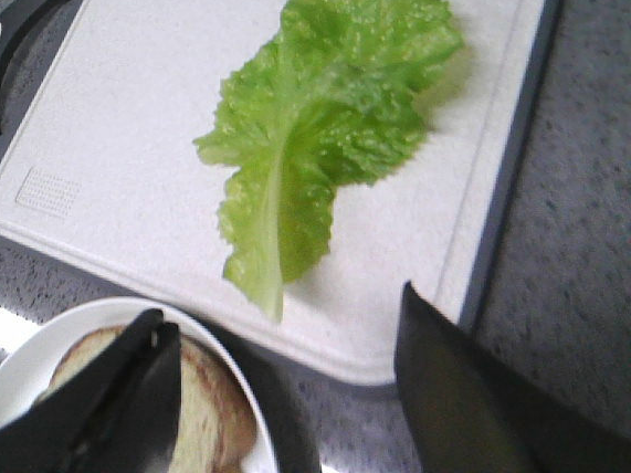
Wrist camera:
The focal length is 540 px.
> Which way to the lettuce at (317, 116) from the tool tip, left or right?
Right.
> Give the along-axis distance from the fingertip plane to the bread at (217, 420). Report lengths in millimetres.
70 mm.
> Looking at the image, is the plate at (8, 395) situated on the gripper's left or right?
Left.
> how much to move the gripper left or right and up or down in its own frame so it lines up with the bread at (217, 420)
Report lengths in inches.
1 in left; 3 in down.
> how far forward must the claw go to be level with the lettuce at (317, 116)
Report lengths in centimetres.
14 cm.
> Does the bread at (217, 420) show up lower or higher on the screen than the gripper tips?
Lower.
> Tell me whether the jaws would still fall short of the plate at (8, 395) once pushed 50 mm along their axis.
Yes.
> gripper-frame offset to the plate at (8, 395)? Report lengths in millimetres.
136 mm left; 119 mm down; 123 mm forward.
